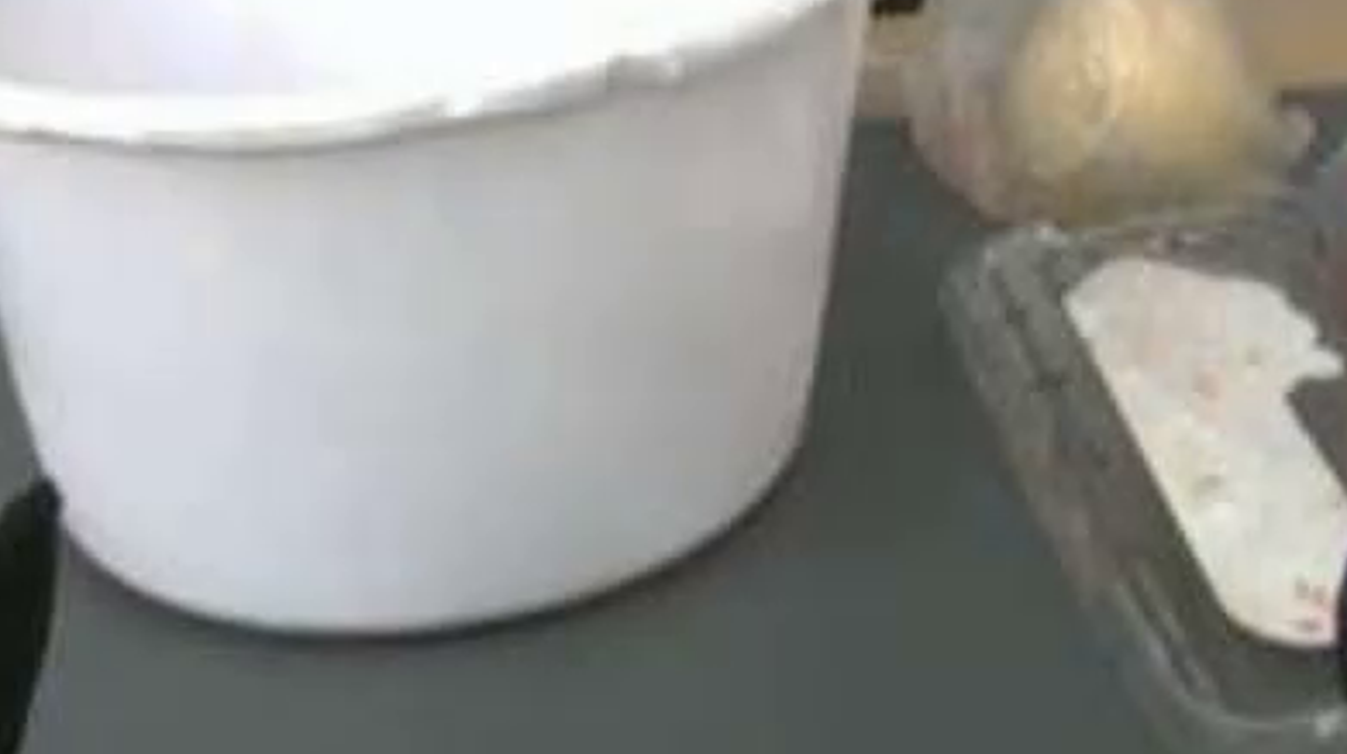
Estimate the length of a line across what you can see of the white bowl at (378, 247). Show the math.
Real size ≈ 17.9 cm
Opposite edges: (6, 331), (846, 142)
Size in the image = √((846 - 6)² + (331 - 142)²) = 861 px
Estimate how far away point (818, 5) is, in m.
0.327
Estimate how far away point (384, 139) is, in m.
0.292
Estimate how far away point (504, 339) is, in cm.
31.7
